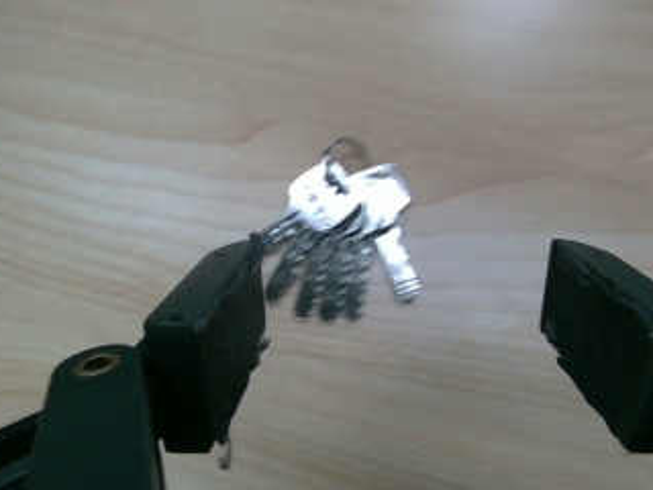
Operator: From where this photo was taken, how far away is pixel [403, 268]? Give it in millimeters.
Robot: Approximately 152mm
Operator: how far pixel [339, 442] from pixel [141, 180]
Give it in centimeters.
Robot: Approximately 11.8cm
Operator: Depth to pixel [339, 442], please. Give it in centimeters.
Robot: Approximately 14.1cm
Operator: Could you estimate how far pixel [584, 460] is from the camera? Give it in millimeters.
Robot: Approximately 130mm
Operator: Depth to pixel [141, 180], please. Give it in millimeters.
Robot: Approximately 174mm
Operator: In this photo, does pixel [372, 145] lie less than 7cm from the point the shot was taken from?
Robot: No
